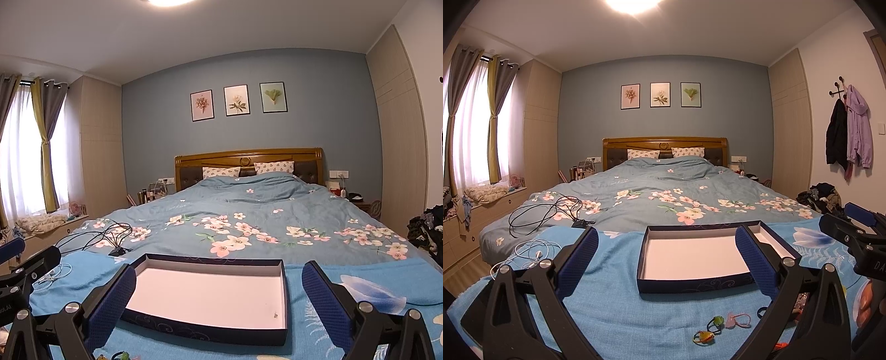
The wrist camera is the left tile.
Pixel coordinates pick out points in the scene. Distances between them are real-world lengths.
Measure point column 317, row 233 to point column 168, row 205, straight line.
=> about 1.02 metres
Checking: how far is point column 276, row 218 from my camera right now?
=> about 1.06 metres
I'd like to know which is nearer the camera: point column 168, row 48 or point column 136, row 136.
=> point column 168, row 48
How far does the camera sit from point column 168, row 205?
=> about 1.43 metres
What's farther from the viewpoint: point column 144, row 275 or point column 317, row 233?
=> point column 317, row 233
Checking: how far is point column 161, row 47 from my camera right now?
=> about 2.06 metres
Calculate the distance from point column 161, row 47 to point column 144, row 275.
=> about 2.56 metres
